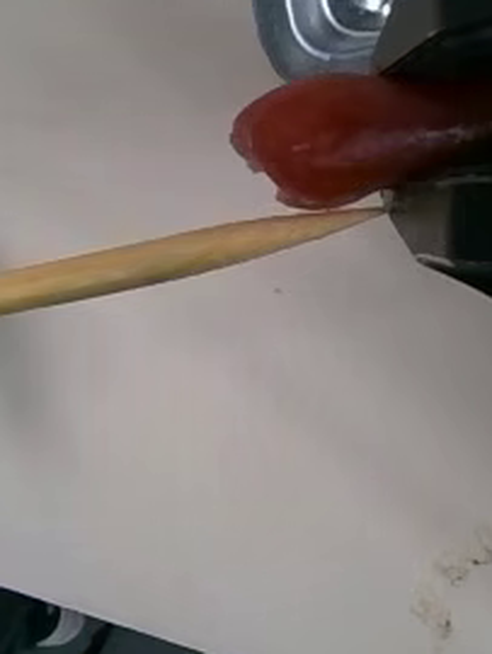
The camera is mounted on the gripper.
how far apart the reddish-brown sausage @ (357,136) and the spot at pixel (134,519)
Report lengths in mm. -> about 148 millimetres
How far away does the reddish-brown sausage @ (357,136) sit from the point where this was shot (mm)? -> about 82 millimetres
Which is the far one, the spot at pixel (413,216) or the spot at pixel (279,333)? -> the spot at pixel (279,333)
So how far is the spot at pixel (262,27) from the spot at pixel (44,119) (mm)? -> about 60 millimetres
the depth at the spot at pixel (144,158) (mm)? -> about 196 millimetres
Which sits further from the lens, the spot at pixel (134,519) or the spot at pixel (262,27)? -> the spot at pixel (134,519)
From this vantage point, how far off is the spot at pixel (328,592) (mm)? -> about 196 millimetres
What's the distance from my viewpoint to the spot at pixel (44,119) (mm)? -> about 207 millimetres
